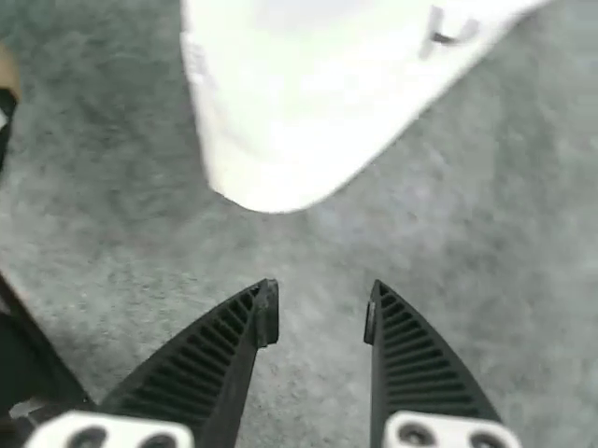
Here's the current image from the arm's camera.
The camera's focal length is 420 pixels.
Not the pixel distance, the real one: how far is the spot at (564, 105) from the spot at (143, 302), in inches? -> 7.8 in
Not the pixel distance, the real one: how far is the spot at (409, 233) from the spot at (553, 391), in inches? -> 4.6 in
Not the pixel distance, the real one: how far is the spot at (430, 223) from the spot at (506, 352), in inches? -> 3.1 in
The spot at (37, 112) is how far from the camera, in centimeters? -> 16.4 cm
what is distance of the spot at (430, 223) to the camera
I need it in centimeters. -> 18.4 cm
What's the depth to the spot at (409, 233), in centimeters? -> 18.5 cm
